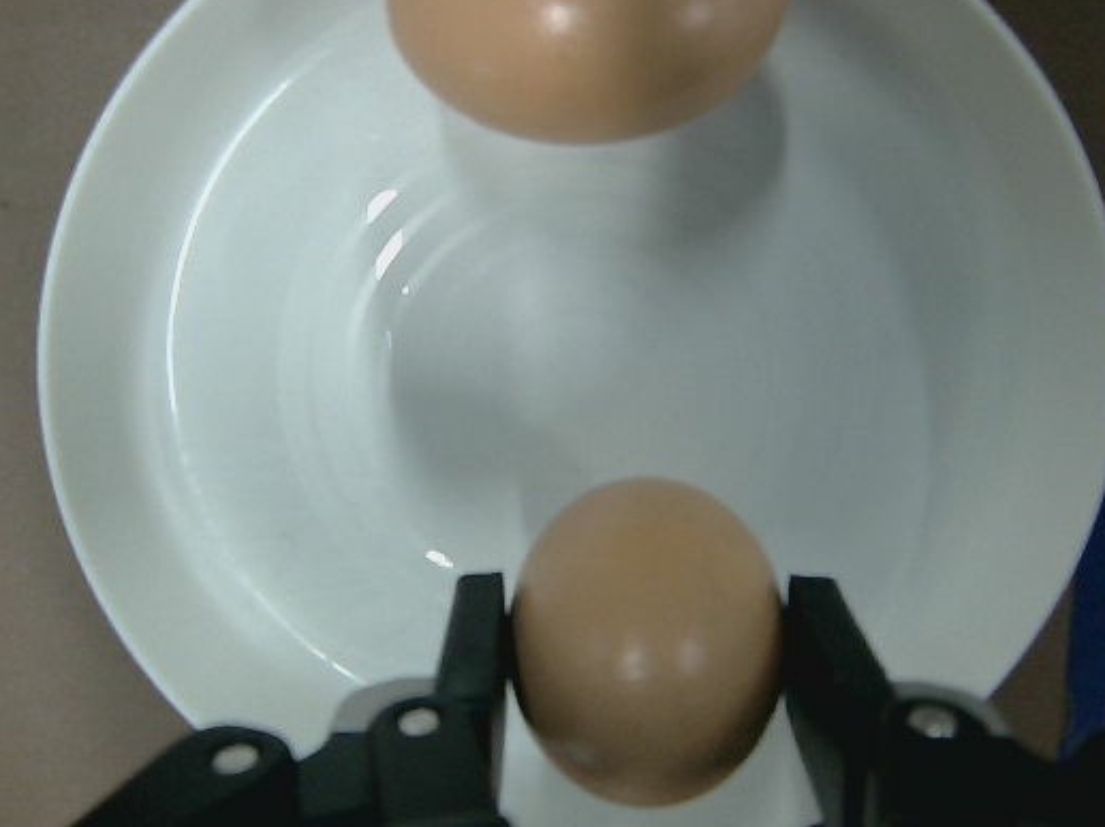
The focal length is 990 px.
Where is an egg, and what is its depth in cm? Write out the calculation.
Position in the image: (644, 612)
Edge pixels: (514, 642), (781, 642)
Span in the image = 781 − 514 = 267 px
Real span ≈ 3.7 cm
Distance from the camera = focal length × real span ÷ span in the image = 990 × 3.7 ÷ 267 = 13.7 cm
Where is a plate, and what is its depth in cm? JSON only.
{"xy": [355, 325], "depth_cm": 18.1}
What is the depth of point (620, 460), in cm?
18.8
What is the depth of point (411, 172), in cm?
17.5
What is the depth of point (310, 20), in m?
0.165
